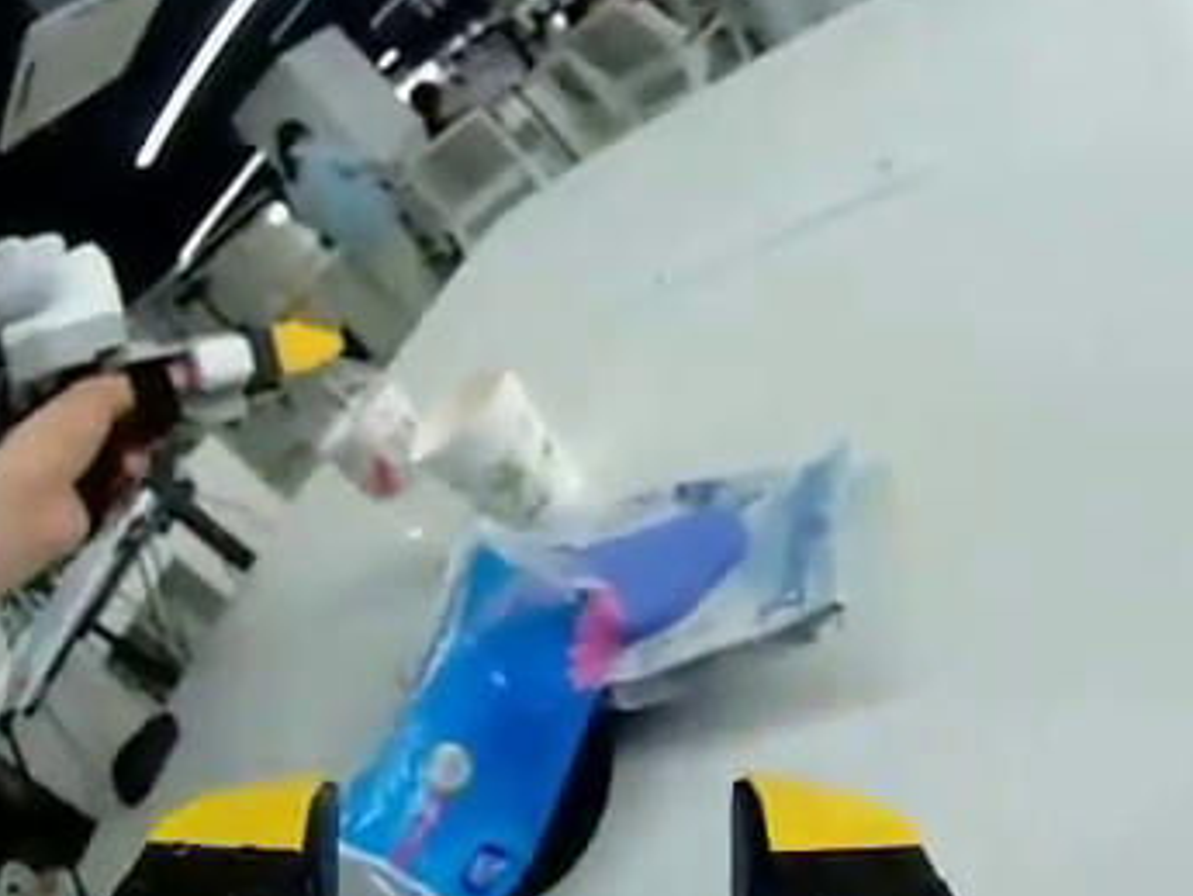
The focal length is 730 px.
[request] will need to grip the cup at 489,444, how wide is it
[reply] It's about 5.6 centimeters across.
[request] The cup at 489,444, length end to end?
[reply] Estimated 8.8 centimeters.
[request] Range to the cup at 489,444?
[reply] The camera is 38.9 centimeters from the cup at 489,444.
